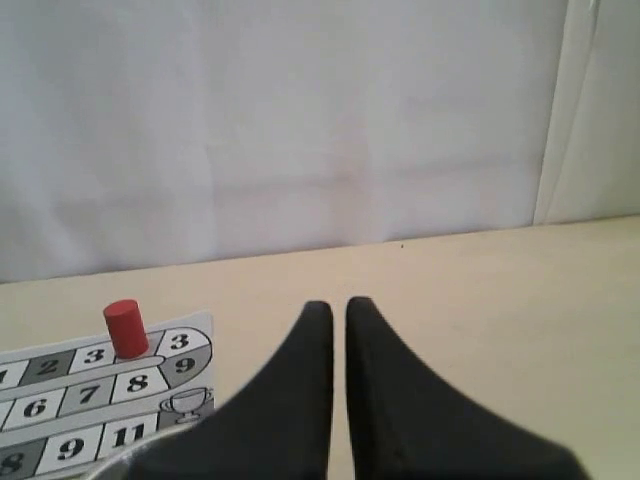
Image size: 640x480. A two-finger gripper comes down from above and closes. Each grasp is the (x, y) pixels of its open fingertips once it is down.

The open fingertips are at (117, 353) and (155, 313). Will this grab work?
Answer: Yes

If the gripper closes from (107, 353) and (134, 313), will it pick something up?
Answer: Yes

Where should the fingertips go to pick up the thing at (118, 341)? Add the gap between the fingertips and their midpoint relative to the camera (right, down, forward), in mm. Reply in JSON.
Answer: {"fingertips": [[99, 340], [153, 323]], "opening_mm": 55, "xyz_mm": [-204, 118, 527]}

